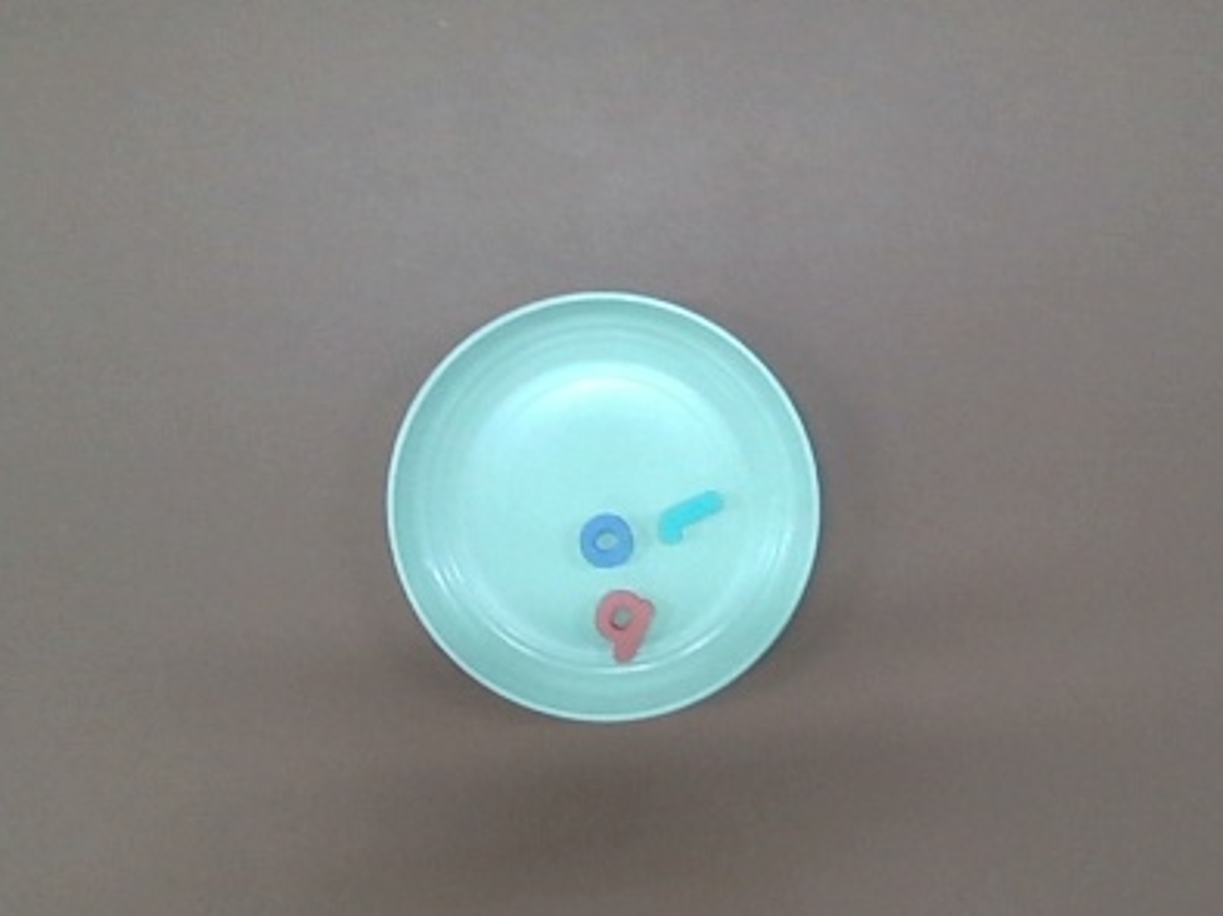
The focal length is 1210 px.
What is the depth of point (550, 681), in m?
0.567
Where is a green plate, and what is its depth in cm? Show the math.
Location: (597, 451)
Opposite edges: (389, 506), (817, 506)
Size in the image = 817 - 389 = 428 px
True size ≈ 19.6 cm
Depth = focal length * true size / size in the image = 1210 * 19.6 / 428 = 55.4 cm
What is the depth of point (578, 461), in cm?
56.8
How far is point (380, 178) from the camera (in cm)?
55.4
